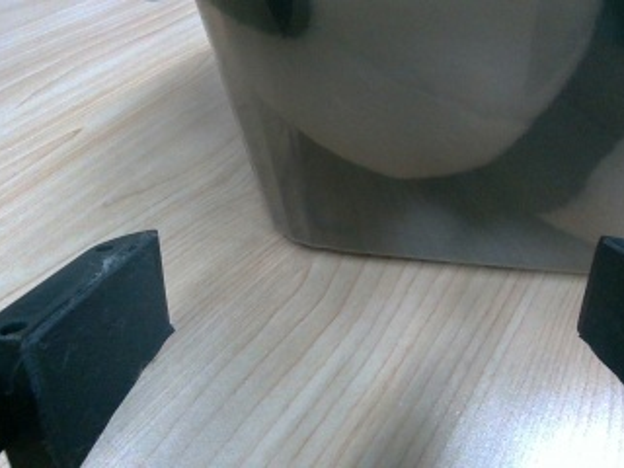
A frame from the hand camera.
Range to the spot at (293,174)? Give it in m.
The camera is 0.148 meters from the spot at (293,174).

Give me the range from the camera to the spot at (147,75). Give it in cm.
Roughly 26.4 centimeters.

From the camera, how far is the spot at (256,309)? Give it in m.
It's roughly 0.164 meters from the lens.

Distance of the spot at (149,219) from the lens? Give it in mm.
About 193 millimeters from the camera.

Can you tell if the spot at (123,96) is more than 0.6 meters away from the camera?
no

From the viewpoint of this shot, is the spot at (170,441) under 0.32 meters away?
yes

